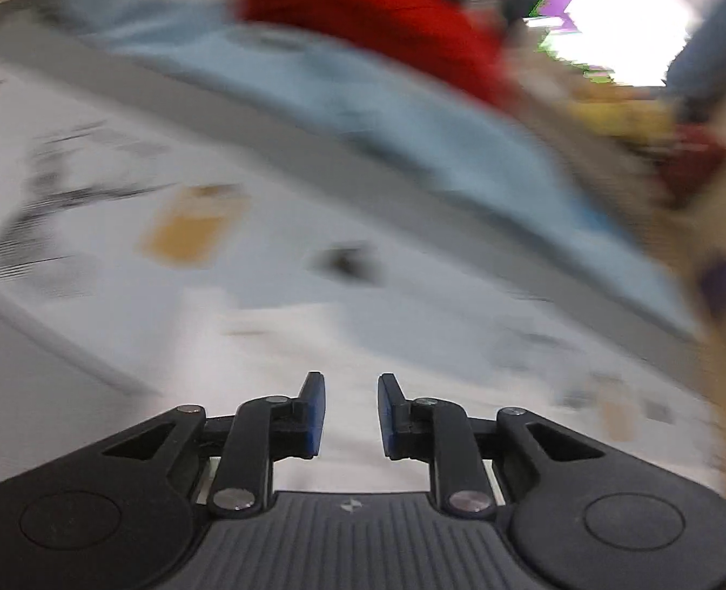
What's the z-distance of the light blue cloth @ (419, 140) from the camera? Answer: Roughly 60.3 centimeters.
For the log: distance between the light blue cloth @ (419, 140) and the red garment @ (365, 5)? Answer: Roughly 24.8 centimeters.
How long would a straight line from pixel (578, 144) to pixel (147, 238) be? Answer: Roughly 123.8 centimeters.
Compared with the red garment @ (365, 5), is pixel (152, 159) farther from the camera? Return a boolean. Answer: False
